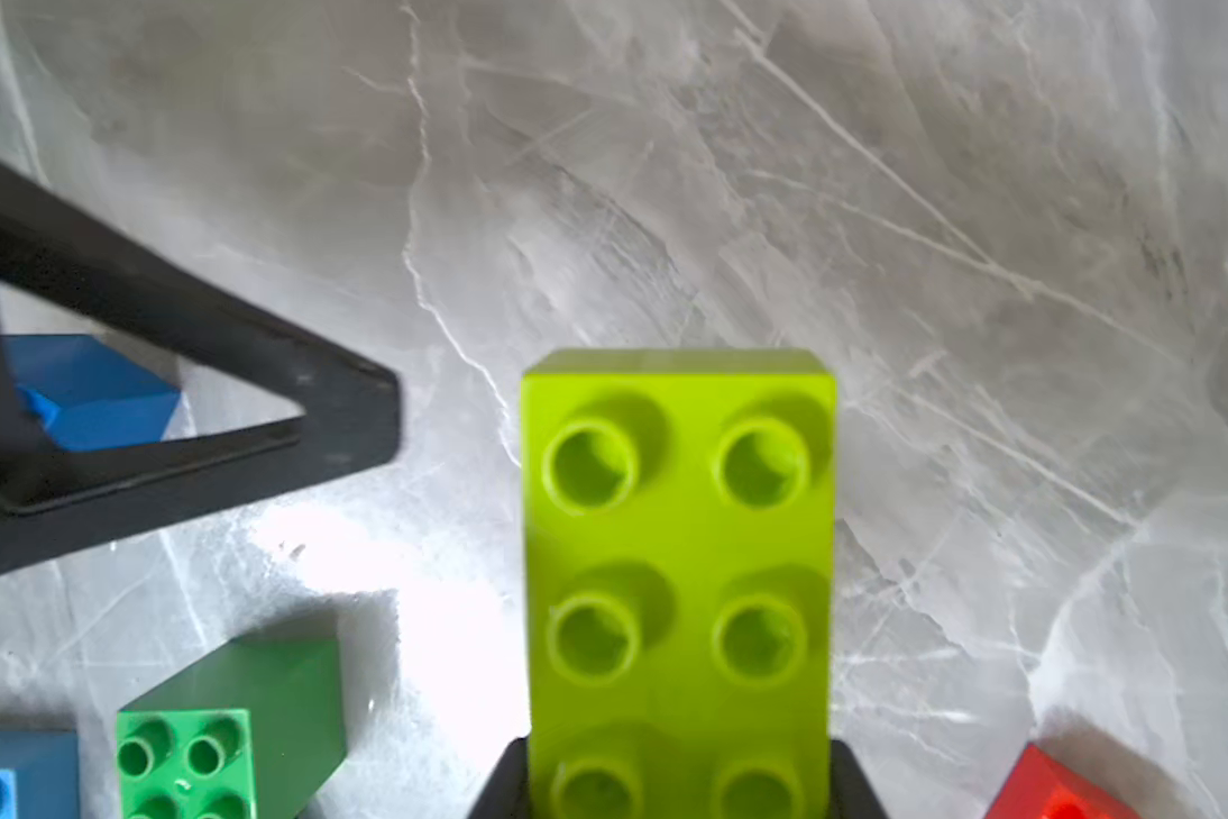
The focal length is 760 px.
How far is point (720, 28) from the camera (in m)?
0.20
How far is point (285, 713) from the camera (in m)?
0.18
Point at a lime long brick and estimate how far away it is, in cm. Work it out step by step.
Location: (678, 445)
Opposite edges: (529, 672), (827, 672)
Apparent size = 827 - 529 = 298 px
Actual size: about 3.0 cm
Distance = focal length * actual size / apparent size = 760 * 3.0 / 298 = 7.7 cm
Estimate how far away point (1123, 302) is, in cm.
19.1
